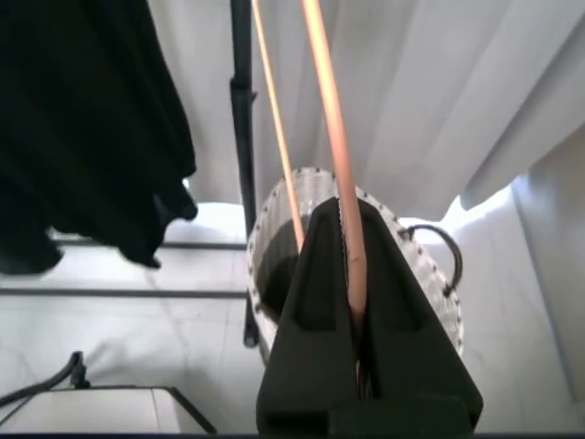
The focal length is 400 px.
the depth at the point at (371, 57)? 717mm
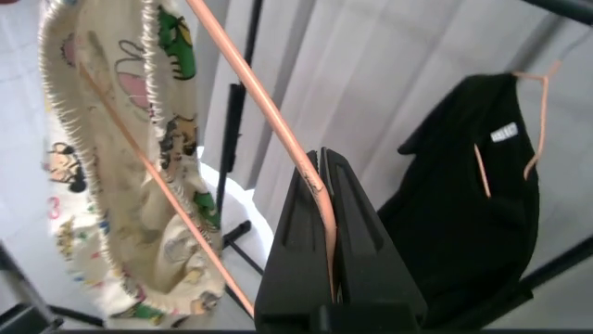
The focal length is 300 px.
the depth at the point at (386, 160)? 866mm
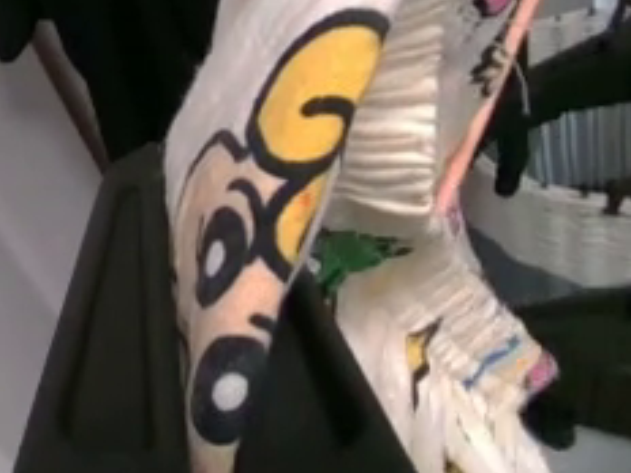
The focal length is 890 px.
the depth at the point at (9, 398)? 1061mm
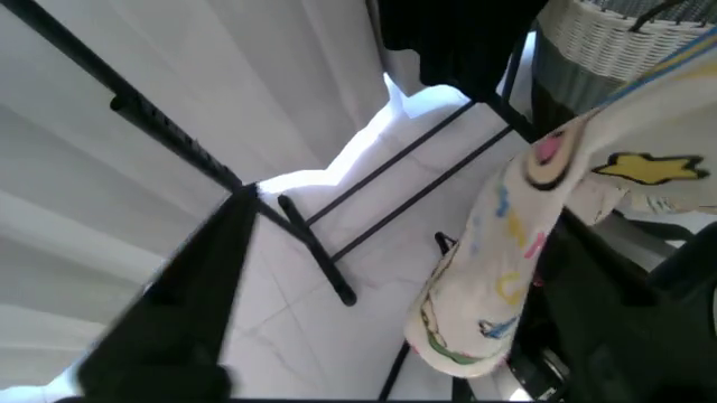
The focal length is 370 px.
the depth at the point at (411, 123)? 1157mm
